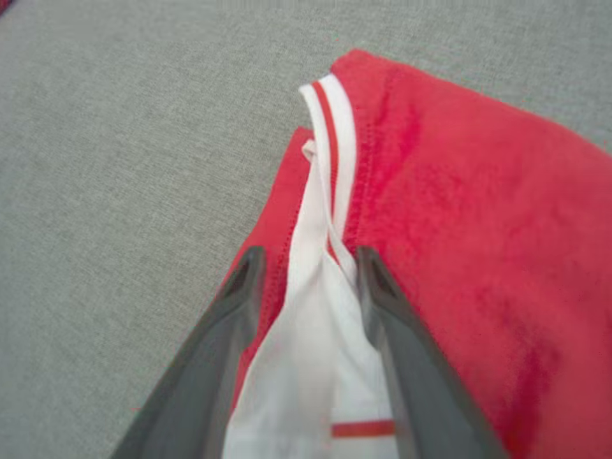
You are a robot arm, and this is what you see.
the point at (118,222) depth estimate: 15 centimetres
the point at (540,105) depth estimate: 14 centimetres
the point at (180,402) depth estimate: 6 centimetres
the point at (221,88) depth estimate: 17 centimetres
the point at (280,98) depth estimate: 16 centimetres
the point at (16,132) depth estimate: 19 centimetres
